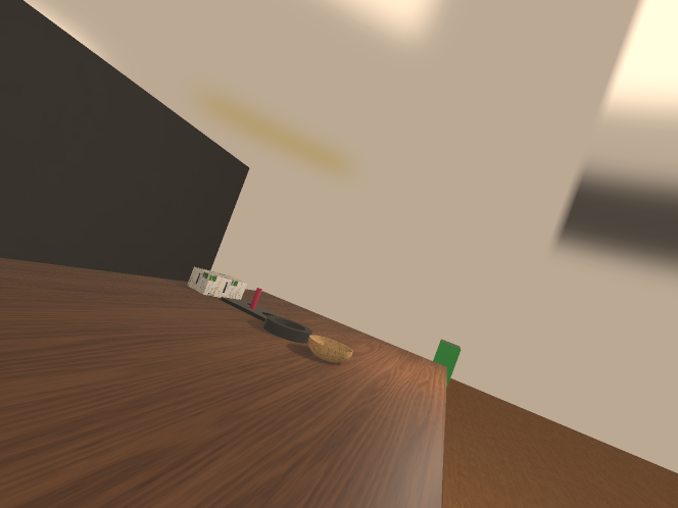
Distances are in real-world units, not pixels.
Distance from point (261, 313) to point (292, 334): 0.172 meters
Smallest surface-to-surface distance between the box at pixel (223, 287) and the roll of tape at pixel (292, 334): 0.200 meters
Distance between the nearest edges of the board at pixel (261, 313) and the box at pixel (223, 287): 0.015 meters
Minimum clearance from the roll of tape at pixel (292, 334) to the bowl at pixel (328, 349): 0.029 meters
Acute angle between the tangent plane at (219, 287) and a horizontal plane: 90°
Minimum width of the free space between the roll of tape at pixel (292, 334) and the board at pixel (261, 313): 0.008 meters
